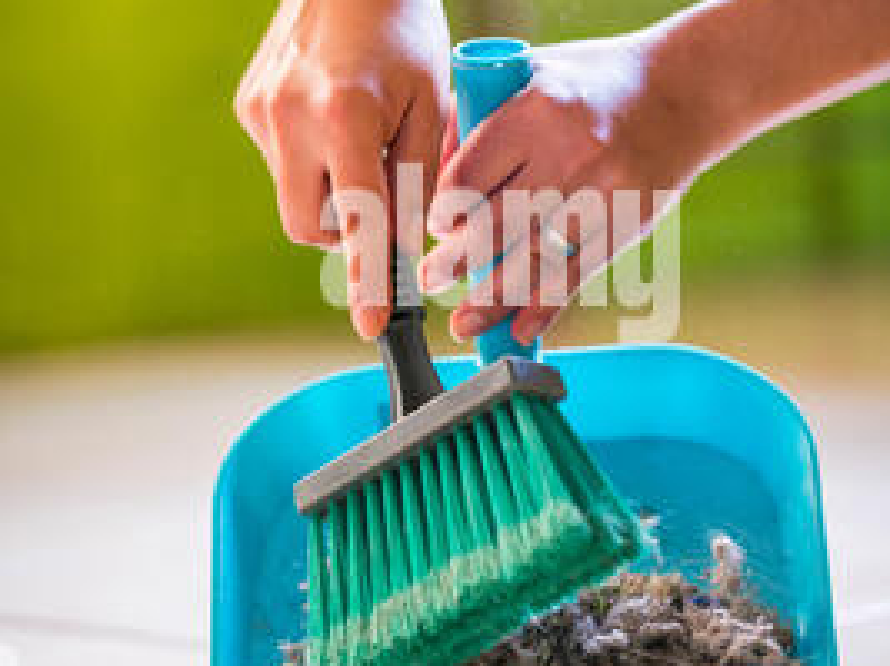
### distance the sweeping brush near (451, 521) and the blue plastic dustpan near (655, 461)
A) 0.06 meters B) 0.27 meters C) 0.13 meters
C

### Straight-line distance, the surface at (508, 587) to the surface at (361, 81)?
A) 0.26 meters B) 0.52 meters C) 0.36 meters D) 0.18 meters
D

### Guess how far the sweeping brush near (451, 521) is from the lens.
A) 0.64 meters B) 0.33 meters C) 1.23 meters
C

